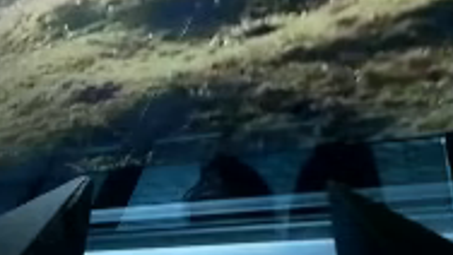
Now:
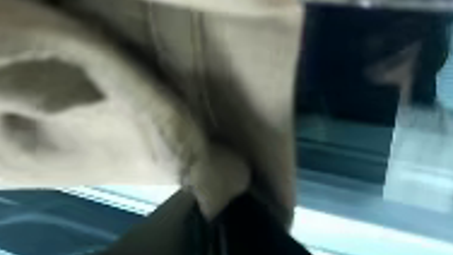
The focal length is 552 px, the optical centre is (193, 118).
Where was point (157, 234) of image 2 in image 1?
on the gripper
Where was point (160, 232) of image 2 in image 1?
on the gripper
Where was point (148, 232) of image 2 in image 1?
on the gripper
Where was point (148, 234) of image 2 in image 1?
on the gripper
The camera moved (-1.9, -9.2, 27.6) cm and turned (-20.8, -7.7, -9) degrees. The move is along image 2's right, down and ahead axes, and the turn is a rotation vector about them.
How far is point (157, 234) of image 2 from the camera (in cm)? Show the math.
Match in image 1: it moves with the camera, so can't triangulate
Estimated depth ≈ 14.2 cm
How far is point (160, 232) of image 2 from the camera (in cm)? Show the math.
Match in image 1: it moves with the camera, so can't triangulate
Estimated depth ≈ 14.4 cm
